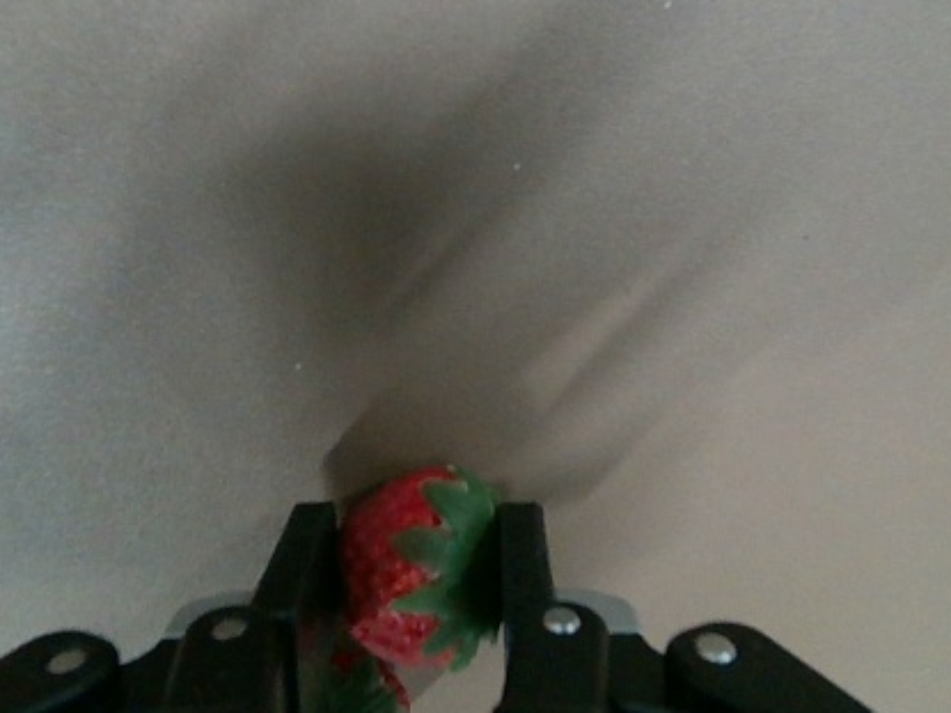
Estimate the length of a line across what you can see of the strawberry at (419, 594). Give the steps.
Actual size ≈ 3.0 cm
Opposite edges: (415, 474), (422, 666)
Size in pixels = √((422 - 415)² + (666 - 474)²) = 192 px
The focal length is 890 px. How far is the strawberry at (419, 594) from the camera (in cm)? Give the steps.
Depth = focal length × actual size / size in pixels = 890 × 3.0 / 192 = 13.9 cm
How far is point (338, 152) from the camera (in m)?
0.14
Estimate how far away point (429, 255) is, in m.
0.15
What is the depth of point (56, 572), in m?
0.16
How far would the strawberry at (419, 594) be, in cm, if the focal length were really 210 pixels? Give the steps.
Depth = focal length × actual size / size in pixels = 210 × 3.0 / 192 = 3.3 cm
